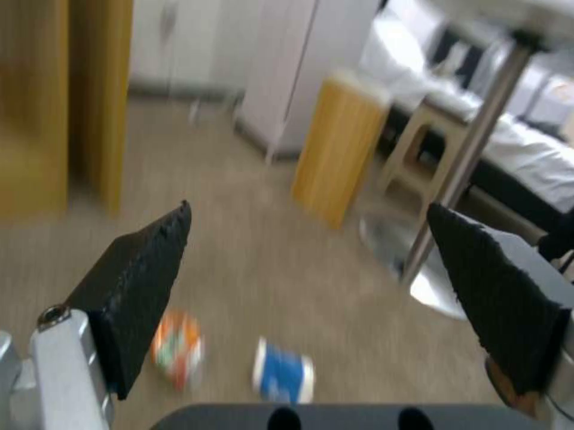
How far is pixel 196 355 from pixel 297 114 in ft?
3.257

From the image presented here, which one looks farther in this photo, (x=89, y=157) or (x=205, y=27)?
(x=205, y=27)

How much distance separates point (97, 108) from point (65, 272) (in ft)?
0.967

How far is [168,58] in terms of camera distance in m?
1.421

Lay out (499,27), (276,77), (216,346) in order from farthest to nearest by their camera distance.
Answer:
(276,77), (499,27), (216,346)

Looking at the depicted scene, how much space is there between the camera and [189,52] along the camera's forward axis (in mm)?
1494

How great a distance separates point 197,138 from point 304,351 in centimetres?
90.8

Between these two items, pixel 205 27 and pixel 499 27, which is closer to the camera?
pixel 499 27

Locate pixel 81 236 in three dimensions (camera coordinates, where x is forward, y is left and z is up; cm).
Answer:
(66.7, 48.1, -3.8)

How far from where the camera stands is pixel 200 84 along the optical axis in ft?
5.329

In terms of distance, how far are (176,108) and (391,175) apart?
120.2 centimetres

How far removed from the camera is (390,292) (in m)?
0.999

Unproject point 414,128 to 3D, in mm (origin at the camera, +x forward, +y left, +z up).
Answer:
(1578, -688, 354)

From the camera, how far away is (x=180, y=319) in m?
0.567

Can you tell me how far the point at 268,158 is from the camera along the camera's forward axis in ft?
4.611

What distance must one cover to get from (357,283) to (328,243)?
166mm

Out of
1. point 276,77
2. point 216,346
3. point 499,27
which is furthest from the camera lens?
point 276,77

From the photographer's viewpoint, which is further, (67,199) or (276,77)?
(276,77)

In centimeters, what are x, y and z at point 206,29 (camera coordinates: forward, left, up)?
(151.0, 42.6, 72.9)

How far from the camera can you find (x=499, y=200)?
1.806 m

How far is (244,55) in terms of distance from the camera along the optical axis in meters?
1.774

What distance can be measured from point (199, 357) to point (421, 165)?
1558 mm

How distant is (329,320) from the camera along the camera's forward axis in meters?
0.788
